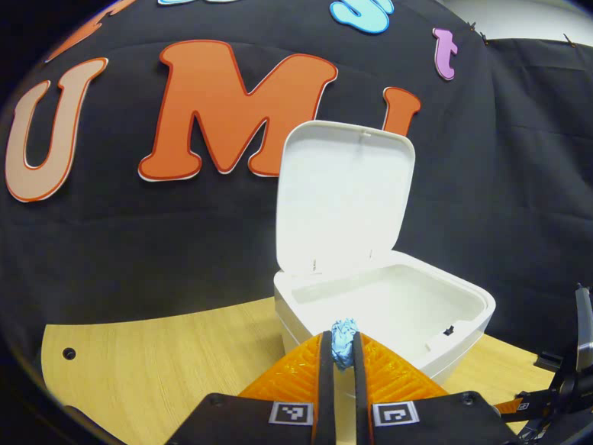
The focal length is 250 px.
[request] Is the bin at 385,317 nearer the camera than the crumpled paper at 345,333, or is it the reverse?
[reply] the crumpled paper
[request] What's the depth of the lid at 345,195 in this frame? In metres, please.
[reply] about 0.277 m
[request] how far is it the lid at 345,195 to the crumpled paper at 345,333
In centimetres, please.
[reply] about 18.4 cm
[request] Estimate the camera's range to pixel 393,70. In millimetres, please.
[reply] about 491 mm
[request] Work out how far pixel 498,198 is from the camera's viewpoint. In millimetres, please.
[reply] about 599 mm
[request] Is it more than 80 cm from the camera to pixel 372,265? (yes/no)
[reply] no
